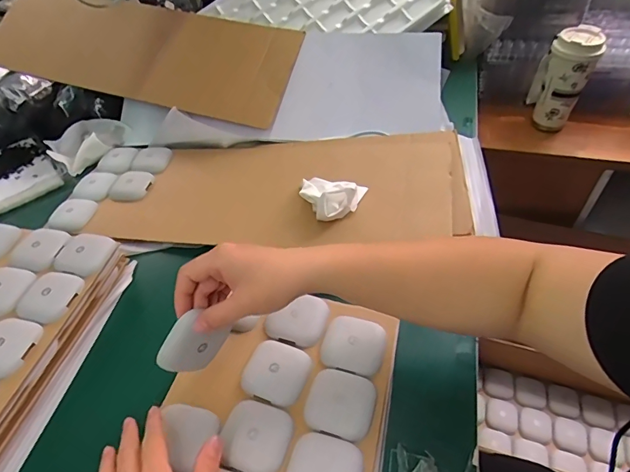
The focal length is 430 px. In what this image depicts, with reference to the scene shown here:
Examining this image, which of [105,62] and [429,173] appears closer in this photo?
[429,173]

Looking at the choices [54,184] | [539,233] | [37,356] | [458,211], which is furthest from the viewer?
[539,233]

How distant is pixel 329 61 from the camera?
32.16 inches

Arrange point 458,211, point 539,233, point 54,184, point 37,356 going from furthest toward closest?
point 539,233 > point 54,184 > point 458,211 > point 37,356

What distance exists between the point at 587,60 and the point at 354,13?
429 millimetres

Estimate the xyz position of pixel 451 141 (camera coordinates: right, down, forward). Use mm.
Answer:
(209, -144, 660)

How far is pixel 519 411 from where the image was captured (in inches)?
36.23

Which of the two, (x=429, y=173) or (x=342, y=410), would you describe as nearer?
(x=342, y=410)

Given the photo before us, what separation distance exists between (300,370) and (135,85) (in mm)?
652

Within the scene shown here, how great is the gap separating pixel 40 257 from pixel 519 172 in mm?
880

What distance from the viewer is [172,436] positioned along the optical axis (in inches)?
15.99

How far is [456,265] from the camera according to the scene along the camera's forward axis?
1.220ft

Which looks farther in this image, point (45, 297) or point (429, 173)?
point (429, 173)

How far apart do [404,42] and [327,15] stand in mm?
173

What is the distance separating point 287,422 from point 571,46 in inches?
31.10

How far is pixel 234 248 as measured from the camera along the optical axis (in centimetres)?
36.8

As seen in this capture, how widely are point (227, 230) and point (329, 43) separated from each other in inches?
17.16

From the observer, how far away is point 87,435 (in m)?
0.566

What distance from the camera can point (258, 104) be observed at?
0.803m

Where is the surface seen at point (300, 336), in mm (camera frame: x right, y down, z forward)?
(-16, 114, 484)

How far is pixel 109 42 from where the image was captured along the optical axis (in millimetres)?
775

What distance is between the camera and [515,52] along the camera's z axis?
0.906m

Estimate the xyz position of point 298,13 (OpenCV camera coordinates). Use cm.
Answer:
(-3.4, -44.4, 85.2)
